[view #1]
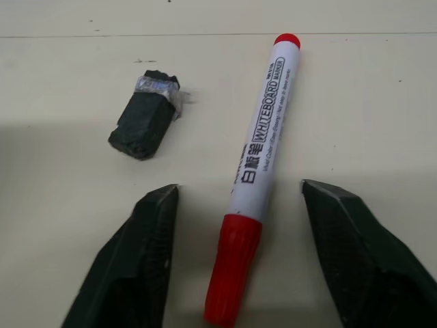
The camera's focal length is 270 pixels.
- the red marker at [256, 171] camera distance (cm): 10
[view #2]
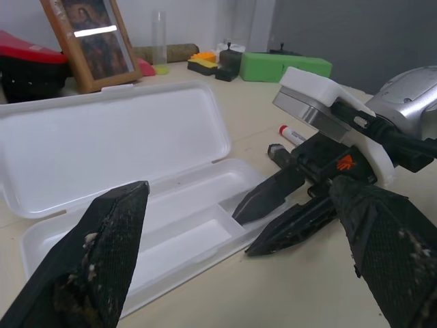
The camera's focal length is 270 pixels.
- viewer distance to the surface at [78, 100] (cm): 22
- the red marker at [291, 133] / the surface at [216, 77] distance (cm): 32
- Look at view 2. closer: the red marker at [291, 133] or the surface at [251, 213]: surface at [251, 213]
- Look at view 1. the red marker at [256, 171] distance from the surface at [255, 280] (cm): 4
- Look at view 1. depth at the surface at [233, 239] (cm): 9
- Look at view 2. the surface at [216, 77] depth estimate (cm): 63
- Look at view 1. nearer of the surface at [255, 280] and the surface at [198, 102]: surface at [255, 280]
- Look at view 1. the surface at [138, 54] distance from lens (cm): 15
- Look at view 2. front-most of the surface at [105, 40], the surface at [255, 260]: surface at [255, 260]
